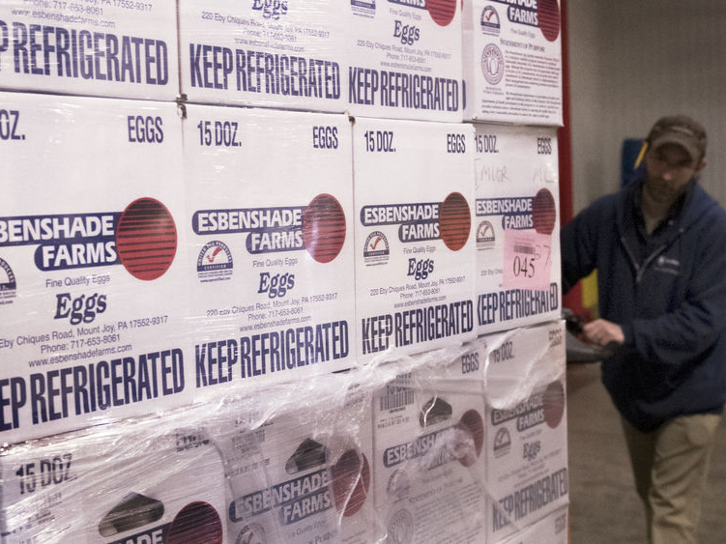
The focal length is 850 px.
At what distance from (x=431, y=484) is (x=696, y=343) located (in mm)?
1325

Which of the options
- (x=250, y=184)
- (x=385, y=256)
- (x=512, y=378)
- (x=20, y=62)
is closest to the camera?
(x=20, y=62)

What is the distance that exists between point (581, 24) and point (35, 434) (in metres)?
9.88

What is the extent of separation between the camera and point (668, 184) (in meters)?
2.85

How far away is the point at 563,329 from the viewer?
2239 millimetres

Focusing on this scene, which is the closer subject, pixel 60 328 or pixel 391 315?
pixel 60 328

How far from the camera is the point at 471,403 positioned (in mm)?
1914

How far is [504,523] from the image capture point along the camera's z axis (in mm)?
2030

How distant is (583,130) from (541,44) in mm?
8393

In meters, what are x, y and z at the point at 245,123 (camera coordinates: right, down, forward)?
(-0.20, -0.25, 1.43)

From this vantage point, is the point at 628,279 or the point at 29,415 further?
the point at 628,279

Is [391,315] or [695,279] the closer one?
[391,315]

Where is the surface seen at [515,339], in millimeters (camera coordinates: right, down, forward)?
(365, 162, 2045)

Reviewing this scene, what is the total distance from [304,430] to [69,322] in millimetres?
494

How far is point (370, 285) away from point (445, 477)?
0.48m

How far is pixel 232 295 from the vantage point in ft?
4.67

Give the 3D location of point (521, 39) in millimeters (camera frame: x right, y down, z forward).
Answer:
(378, -556, 2045)

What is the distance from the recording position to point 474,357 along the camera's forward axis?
1908 millimetres

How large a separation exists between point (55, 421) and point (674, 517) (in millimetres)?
2312

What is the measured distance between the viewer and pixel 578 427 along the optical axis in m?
5.95

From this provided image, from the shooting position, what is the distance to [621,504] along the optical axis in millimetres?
4512

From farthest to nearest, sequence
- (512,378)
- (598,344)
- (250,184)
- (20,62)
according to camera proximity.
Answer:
1. (598,344)
2. (512,378)
3. (250,184)
4. (20,62)

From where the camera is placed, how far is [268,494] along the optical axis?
1468mm
